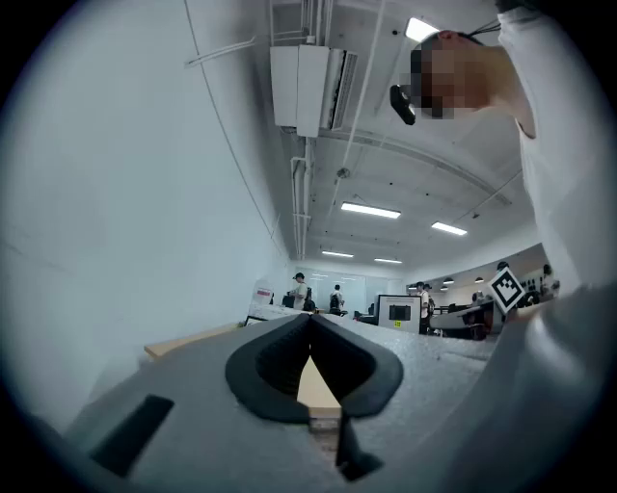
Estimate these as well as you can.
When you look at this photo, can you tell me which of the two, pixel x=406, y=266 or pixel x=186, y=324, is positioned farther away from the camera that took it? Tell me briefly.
I think pixel x=406, y=266.
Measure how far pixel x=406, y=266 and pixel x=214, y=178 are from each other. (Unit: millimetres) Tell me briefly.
Roughly 6968 millimeters in a straight line.
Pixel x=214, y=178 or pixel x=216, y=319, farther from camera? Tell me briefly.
Pixel x=216, y=319 is farther.
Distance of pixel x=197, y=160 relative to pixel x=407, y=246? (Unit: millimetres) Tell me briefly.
Estimated: 7165 millimeters.
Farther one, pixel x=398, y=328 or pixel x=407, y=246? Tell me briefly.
Pixel x=407, y=246.
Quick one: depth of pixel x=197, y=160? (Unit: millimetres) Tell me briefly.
Looks like 706 millimeters.
